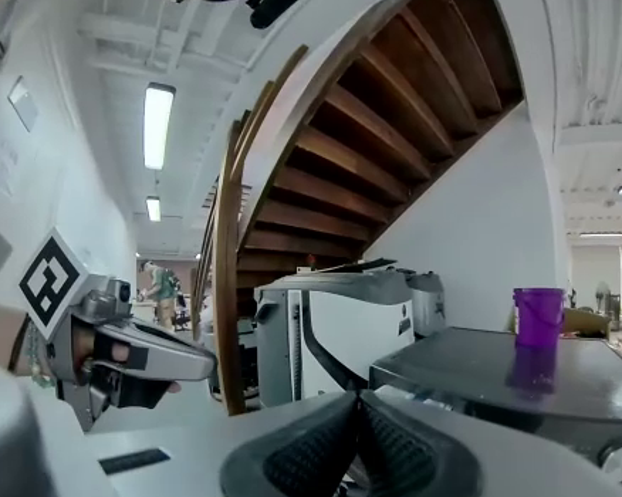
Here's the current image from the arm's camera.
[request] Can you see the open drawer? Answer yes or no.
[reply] no
[request] I need the actual distance from the point at [528, 413] to the wooden staircase located at [378, 142], not the on-screen one.
[reply] Around 151.4 cm.
[request] Locate a purple cup and estimate the distance from the camera (cm).
[reply] [540, 317], 35.1 cm
